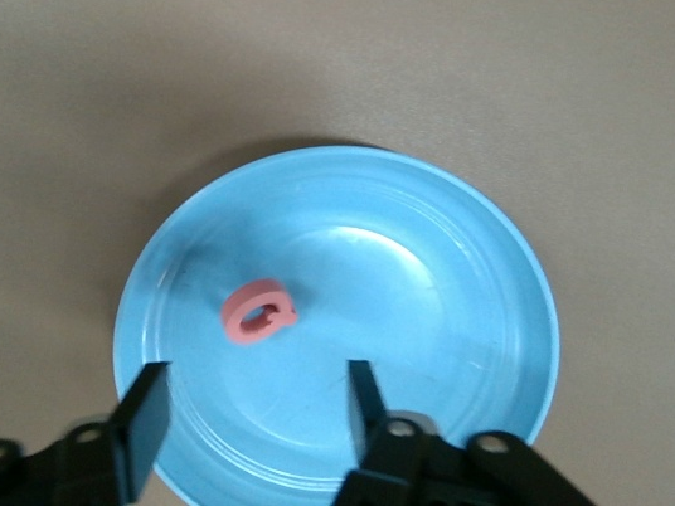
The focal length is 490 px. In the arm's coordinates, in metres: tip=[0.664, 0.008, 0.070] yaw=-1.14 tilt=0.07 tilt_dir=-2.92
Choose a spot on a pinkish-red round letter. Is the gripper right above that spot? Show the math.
Pinkish-red round letter: pixel (257, 312)
Where the gripper would land: (266, 310)
Offset right in the picture ~ -0.004 m
Offset up in the picture ~ -0.004 m
Picture right, in the arm's axes = (cos(yaw), sin(yaw)) = (cos(-1.14), sin(-1.14)) = (0.418, -0.909)
Picture up, in the arm's axes = (-sin(yaw), cos(yaw)) = (0.909, 0.418)
Move = offset right * picture right + offset up * picture up = -0.004 * (0.418, -0.909) + (-0.004) * (0.909, 0.418) = (-0.005, 0.002) m
New position = tip + move = (0.664, 0.008) + (-0.005, 0.002) = (0.659, 0.010) m
Length of the move = sqrt((-0.005)**2 + 0.002**2) = 0.005 m
Lined up (within 0.02 m)? 0.005 < 0.02, so yes
